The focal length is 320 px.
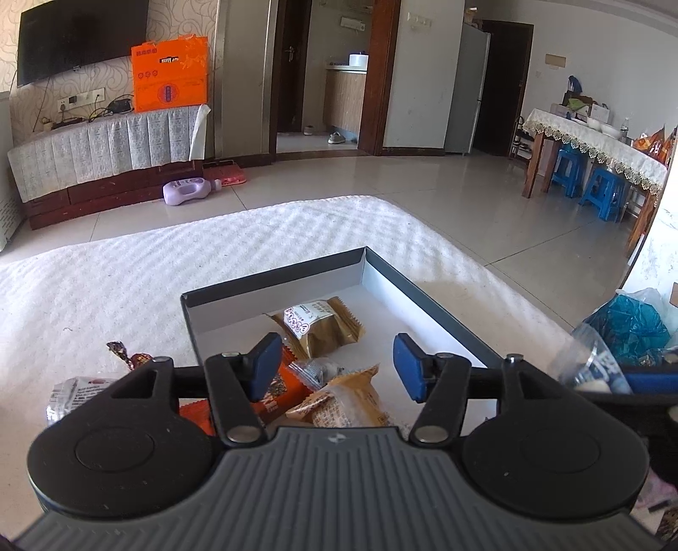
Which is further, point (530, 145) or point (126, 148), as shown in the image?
point (530, 145)

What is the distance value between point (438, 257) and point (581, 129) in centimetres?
229.1

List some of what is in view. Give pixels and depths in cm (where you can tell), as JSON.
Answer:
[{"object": "brown packet", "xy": [321, 324], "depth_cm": 22.2}, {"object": "small clear-wrapped snack", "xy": [318, 371]}, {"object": "twisted candy", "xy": [122, 354], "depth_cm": 19.0}, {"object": "shallow grey tray", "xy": [423, 296], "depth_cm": 24.7}, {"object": "blue plastic bag", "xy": [631, 321]}, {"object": "silver packet", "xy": [71, 394]}]

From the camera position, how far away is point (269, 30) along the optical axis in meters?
1.660

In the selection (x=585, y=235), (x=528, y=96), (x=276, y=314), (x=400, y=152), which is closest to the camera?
(x=276, y=314)

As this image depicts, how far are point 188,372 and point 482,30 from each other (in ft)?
13.891

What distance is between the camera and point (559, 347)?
24.9 cm

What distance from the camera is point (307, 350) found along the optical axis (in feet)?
0.690

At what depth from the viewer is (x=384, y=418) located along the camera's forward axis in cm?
15.2

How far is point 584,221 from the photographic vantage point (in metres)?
2.152

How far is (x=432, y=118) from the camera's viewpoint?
2824mm

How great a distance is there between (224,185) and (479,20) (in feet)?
10.927

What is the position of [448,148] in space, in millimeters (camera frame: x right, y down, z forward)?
(1210, -1295, 3186)

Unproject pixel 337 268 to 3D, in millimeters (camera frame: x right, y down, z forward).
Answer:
(-1, 3, 291)

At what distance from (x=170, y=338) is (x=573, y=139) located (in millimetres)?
2611

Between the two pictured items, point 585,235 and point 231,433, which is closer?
point 231,433

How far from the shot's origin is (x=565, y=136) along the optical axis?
1798 millimetres

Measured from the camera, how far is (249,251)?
35.4 cm
